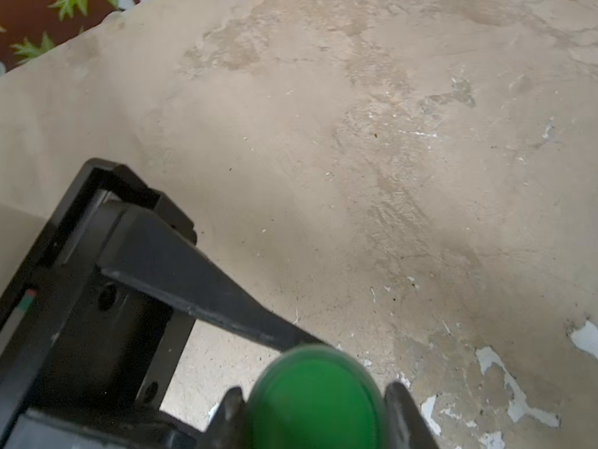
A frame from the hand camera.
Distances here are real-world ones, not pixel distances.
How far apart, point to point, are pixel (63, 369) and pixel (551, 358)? About 30.2 centimetres apart.
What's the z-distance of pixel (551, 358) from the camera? It's 28.3 centimetres away.
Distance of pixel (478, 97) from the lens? Depth: 37.0 centimetres.
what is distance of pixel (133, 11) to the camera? 48.5 centimetres from the camera.
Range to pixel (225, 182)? Somewhere near 37.3 centimetres.
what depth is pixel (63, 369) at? Roughly 11.8 centimetres.
